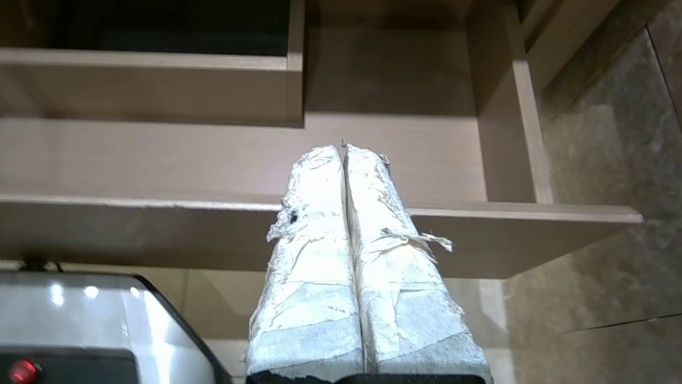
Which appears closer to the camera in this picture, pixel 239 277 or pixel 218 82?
pixel 218 82

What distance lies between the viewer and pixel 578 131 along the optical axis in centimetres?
60.6

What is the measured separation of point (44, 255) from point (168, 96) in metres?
0.245

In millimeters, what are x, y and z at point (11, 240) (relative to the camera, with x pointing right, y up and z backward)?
(-358, -53, -451)

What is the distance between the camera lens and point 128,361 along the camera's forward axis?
1.665 ft

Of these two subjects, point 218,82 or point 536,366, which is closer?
point 218,82

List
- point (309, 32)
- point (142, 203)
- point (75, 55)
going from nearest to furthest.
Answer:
point (142, 203)
point (75, 55)
point (309, 32)

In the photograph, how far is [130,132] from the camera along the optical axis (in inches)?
22.61

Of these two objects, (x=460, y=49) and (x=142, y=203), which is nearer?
(x=142, y=203)

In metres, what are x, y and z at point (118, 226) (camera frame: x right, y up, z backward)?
(-0.210, -0.032, -0.402)

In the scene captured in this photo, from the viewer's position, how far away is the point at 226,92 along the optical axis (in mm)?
534

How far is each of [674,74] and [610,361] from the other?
1.067 ft

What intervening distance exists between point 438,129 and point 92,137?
0.468 meters

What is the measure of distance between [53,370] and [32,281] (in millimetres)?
111

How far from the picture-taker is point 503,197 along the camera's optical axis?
0.544 metres

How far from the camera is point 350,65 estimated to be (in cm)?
65.0

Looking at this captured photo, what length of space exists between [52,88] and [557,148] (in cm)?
68.0

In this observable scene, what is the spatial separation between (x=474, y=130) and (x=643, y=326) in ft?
0.973

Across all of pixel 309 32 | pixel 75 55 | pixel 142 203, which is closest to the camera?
pixel 142 203

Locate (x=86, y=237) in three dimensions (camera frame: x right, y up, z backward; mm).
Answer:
(-262, -46, -435)

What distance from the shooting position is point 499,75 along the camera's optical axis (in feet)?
1.865

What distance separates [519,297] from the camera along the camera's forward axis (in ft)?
2.484

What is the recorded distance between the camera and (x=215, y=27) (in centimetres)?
65.8
